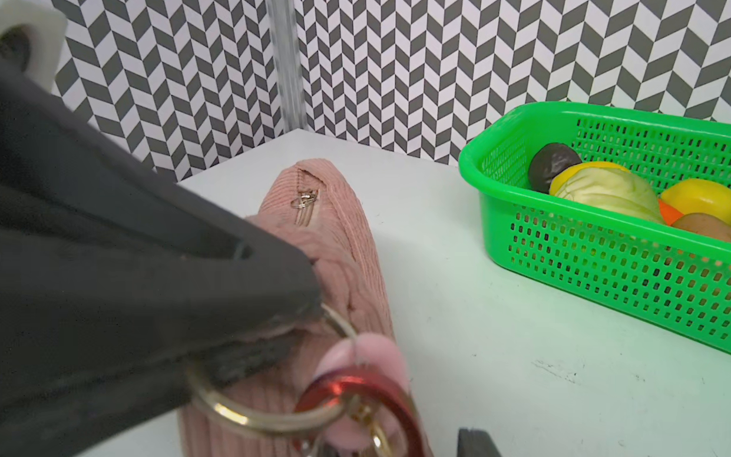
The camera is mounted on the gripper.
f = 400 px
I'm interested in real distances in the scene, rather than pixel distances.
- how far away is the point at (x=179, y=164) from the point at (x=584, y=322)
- 54.2 centimeters
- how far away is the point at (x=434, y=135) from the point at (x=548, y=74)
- 16.9 centimeters
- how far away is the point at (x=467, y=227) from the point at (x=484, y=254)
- 5.4 centimeters
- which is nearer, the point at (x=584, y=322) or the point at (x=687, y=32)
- the point at (x=584, y=322)
